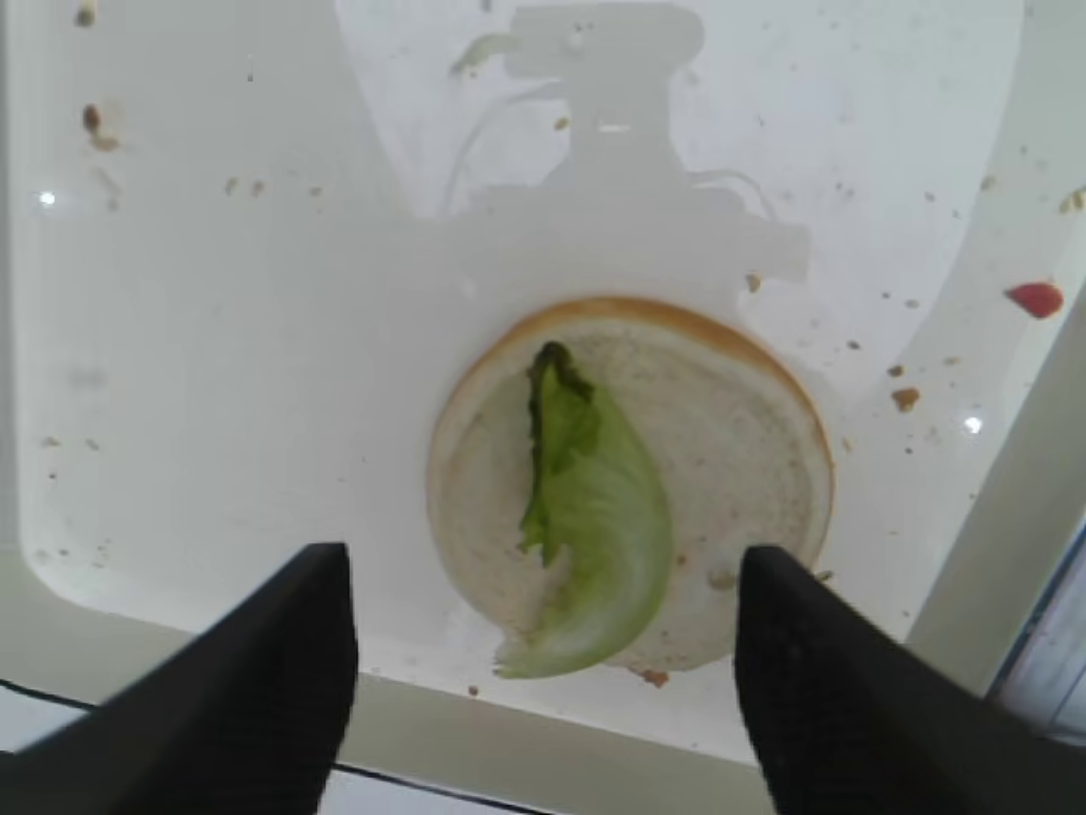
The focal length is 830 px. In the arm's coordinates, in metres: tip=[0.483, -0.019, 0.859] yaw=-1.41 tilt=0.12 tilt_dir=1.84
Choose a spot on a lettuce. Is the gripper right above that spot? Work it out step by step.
Lettuce: at (596, 528)
Where the gripper would land: (580, 417)
Gap right in the image ≈ 0.005 m
Gap up in the image ≈ -0.027 m
Image right, in the arm's axes = (cos(yaw), sin(yaw)) = (cos(-1.41), sin(-1.41)) = (0.160, -0.987)
Image up, in the arm's axes = (-sin(yaw), cos(yaw)) = (0.987, 0.160)
Move = gap right × image right + gap up × image up = 0.005 × (0.160, -0.987) + (-0.027) × (0.987, 0.160) = (-0.026, -0.009) m
New position = tip + move = (0.483, -0.019) + (-0.026, -0.009) = (0.457, -0.028) m
Distance to move = √((-0.026)² + (-0.009)²) = 0.028 m
Lined up (within 0.02 m)? 0.028 ≥ 0.02, so no
